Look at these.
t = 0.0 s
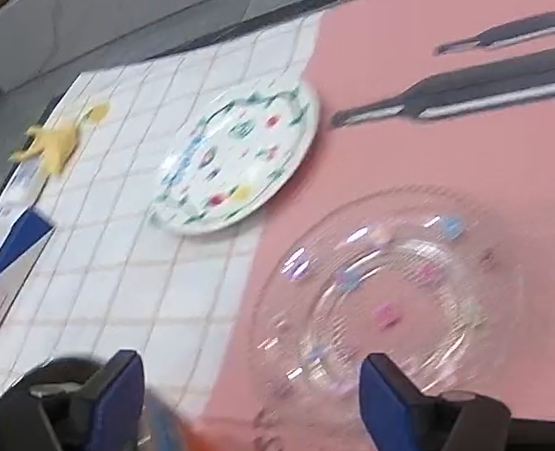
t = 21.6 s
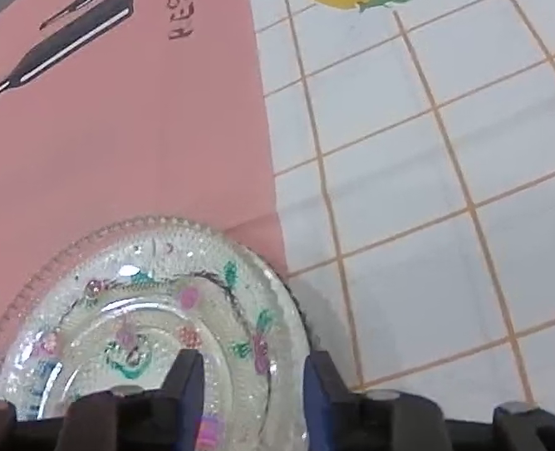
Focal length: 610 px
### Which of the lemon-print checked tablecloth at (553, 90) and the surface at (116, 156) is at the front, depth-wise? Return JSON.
{"value": "lemon-print checked tablecloth at (553, 90)"}

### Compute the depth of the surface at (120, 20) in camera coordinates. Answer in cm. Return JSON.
{"value_cm": 38.8}

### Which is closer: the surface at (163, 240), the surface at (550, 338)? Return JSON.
{"value": "surface at (550, 338)"}

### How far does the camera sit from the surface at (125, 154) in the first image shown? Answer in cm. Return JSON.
{"value_cm": 56.6}

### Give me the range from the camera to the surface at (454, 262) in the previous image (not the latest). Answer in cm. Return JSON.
{"value_cm": 31.5}

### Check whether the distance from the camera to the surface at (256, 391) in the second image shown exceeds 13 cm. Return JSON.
{"value": true}

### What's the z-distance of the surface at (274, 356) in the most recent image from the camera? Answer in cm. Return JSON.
{"value_cm": 18.4}

